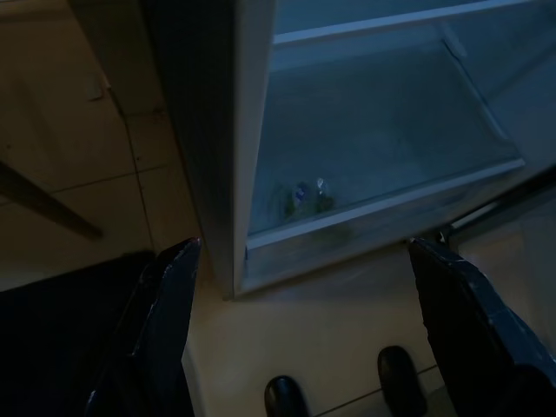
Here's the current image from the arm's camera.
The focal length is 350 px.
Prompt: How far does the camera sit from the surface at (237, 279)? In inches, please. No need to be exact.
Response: 19

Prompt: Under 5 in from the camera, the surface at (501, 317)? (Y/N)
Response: Y.

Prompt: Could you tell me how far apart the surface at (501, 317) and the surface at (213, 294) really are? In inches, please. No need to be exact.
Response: 26

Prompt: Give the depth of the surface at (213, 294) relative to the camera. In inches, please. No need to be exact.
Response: 27

